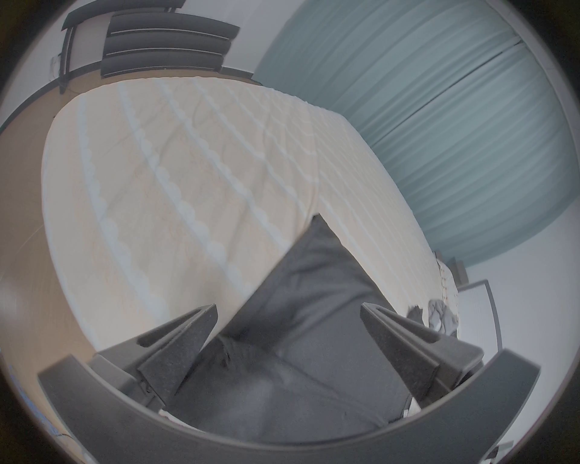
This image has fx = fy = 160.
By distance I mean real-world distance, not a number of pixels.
point-to-point distance the spot at (208,320)–the spot at (250,225): 12.8 cm
depth at the spot at (272,156): 27.1 cm
closer: the spot at (392,226) or the spot at (250,225): The spot at (250,225)
the spot at (210,247) camera distance: 15.1 cm
depth of the spot at (379,317): 7.1 cm
camera-to-spot at (426,257) distance: 80.4 cm
